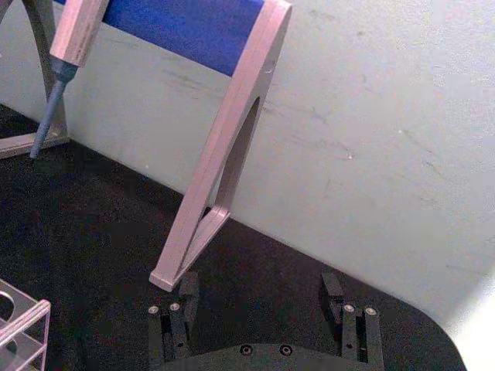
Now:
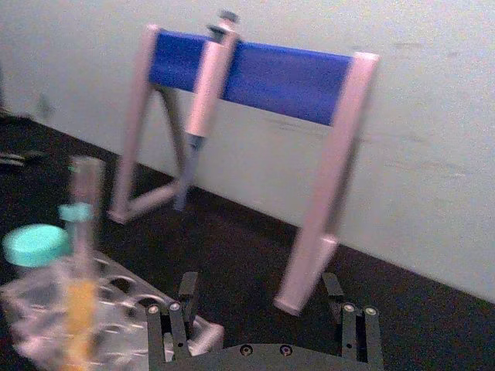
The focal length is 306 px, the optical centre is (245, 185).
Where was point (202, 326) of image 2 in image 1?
[22, 305]
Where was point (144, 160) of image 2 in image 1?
[3, 97]
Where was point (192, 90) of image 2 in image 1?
[65, 1]
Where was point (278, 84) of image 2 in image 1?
[176, 17]
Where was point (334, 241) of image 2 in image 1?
[223, 214]
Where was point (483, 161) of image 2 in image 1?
[370, 146]
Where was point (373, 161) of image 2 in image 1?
[273, 133]
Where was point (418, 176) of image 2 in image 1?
[313, 155]
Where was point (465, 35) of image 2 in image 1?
[373, 16]
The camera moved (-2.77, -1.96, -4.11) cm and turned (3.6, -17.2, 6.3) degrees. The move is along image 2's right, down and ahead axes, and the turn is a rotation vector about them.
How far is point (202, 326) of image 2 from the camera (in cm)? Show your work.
In image 1: (22, 305)
Lens distortion: small
Without the rotation = (22, 305) rotated by (-3.6, 17.2, -6.3) degrees = (149, 325)
Disparity in x = 149 - 202 = -53 px
Pixels from centre = 149 - 245 = -96 px
Depth = (focal length × move right - pixels from centre × move ahead) / disparity = (306 × (-2.77) - (-96) × (-4.11)) / (-53) = (-847.62 - 394.56) / (-53) = -1242.18 / (-53) = 23.4 cm
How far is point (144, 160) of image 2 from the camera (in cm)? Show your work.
In image 1: (3, 97)
Lens distortion: small
Without the rotation = (3, 97) rotated by (-3.6, 17.2, -6.3) degrees = (123, 148)
Disparity in x = 123 - 144 = -21 px
Pixels from centre = 123 - 245 = -122 px
Depth = (focal length × move right - pixels from centre × move ahead) / disparity = (306 × (-2.77) - (-122) × (-4.11)) / (-21) = (-847.62 - 501.42) / (-21) = -1349.04 / (-21) = 64.2 cm
